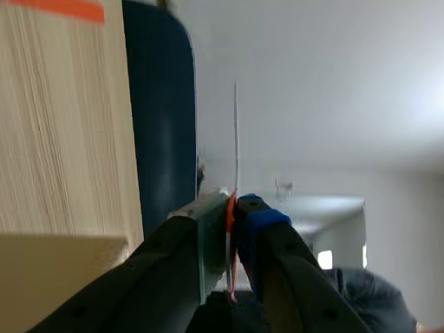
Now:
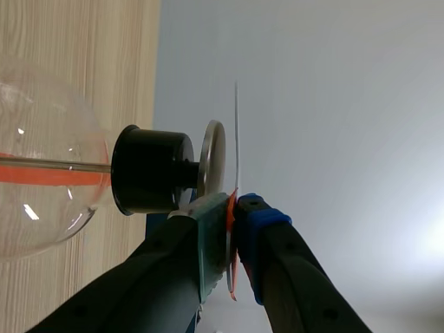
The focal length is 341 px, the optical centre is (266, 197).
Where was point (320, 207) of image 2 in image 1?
[324, 60]
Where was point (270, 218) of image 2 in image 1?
on the gripper
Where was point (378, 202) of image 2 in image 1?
[389, 53]
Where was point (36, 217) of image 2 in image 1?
out of view
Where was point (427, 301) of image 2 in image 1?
[425, 160]
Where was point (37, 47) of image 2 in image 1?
out of view
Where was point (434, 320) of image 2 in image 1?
[429, 178]
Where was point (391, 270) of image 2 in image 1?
[394, 130]
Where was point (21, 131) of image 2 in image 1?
out of view
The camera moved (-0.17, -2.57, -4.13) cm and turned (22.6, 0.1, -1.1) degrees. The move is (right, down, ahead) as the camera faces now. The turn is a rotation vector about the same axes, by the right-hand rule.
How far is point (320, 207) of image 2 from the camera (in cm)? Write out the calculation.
Match in image 1: (324, 60)
Lens distortion: small
Without the rotation = (324, 60) rotated by (-22.6, -0.1, 1.1) degrees = (320, 202)
Disparity in y = 202 - 207 = -5 px, too small to triangulate
Depth ~ 158.4 cm
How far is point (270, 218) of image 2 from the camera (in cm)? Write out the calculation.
Match in image 1: it moves with the camera, so can't triangulate
Depth ~ 10.5 cm
